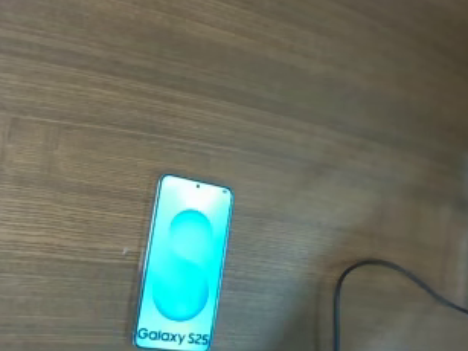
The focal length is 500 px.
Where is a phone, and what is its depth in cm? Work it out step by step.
Pixel: (194, 203)
Edge pixels: (170, 350), (197, 182)
Size in the image = √((197 - 170)² + (350 - 182)²) = 170 px
Physical size ≈ 14.2 cm
Distance from the camera = focal length · physical size / size in the image = 500 · 14.2 / 170 = 41.8 cm
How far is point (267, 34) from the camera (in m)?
0.473
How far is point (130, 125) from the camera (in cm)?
41.5
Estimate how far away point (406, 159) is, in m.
0.538
